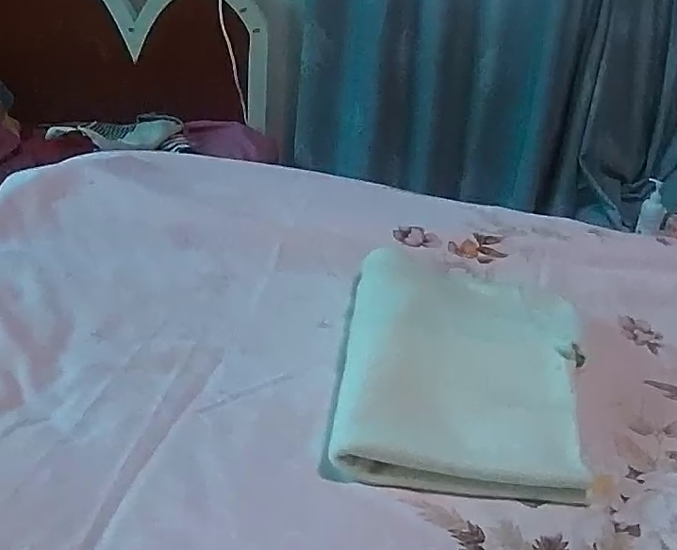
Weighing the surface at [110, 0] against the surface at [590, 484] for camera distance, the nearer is the surface at [590, 484].
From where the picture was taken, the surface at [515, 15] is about 6 ft away.
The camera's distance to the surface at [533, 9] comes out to 6 ft.
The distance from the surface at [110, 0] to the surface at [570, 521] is 6 ft.
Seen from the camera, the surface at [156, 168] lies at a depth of 3 ft.
